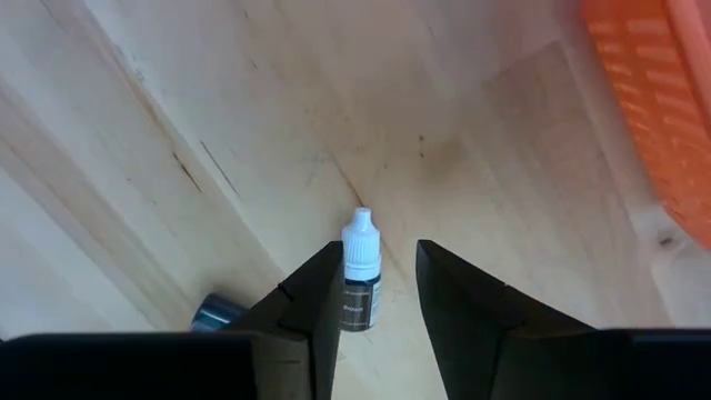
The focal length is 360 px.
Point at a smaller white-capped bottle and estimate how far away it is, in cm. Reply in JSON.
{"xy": [359, 235], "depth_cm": 13.6}
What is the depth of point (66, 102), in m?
0.14
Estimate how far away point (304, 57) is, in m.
0.13
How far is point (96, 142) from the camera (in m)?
0.14
